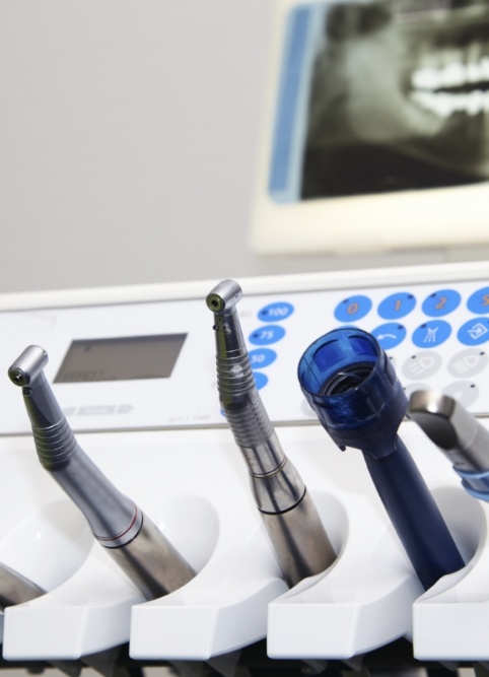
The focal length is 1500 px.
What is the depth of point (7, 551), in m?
0.697
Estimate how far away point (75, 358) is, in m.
0.804
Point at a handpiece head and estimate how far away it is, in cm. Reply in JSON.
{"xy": [353, 390], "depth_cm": 52.2}
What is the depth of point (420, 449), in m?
0.671
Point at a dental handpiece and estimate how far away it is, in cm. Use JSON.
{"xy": [264, 451], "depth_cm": 58.4}
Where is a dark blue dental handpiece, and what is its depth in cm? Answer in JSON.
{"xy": [373, 430], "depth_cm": 54.1}
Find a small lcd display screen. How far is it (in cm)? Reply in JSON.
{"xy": [121, 358], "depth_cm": 79.2}
